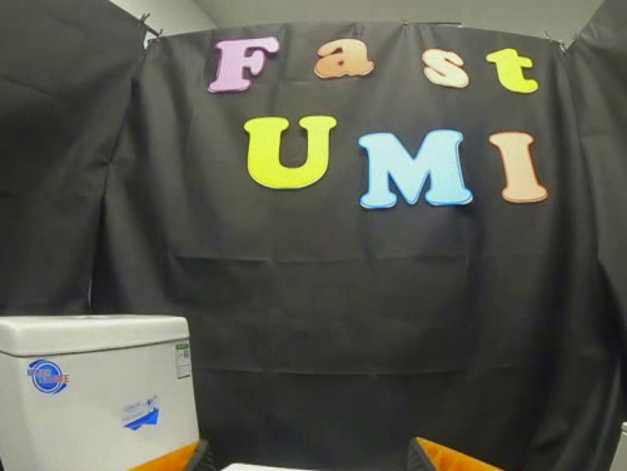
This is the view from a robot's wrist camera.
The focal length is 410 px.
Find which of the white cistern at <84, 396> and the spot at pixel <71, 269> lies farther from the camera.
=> spot at pixel <71, 269>
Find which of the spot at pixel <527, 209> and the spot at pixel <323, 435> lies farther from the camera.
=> spot at pixel <527, 209>
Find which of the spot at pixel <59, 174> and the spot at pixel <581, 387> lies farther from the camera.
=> spot at pixel <59, 174>
